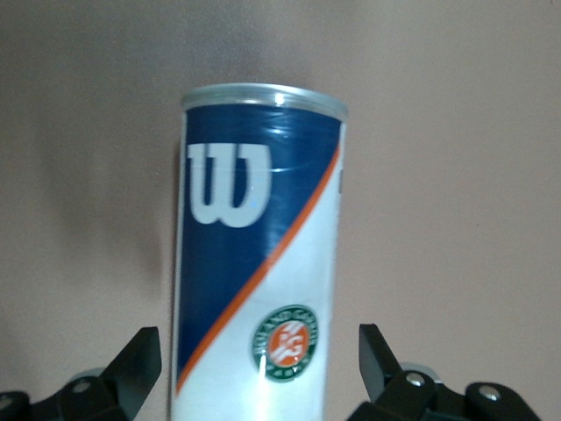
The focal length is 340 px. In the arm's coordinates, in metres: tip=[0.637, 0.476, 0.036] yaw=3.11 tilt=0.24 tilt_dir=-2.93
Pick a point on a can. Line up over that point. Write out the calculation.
Can: at (261, 166)
Spot straight below the gripper: (260, 335)
Gap right in the picture ~ -0.005 m
Gap up in the picture ~ 0.079 m
Picture right, in the arm's axes = (cos(yaw), sin(yaw)) = (cos(3.11), sin(3.11)) = (-1.000, 0.032)
Picture up, in the arm's axes = (-sin(yaw), cos(yaw)) = (-0.032, -1.000)
Move = gap right * picture right + gap up * picture up = -0.005 * (-1.000, 0.032) + 0.079 * (-0.032, -1.000) = (0.002, -0.079) m
Target = tip + move = (0.637, 0.476) + (0.002, -0.079) = (0.639, 0.397) m
Distance to move = sqrt(0.002**2 + (-0.079)**2) = 0.079 m
Already lined up (within 0.02 m)? 0.079 >= 0.02, so no
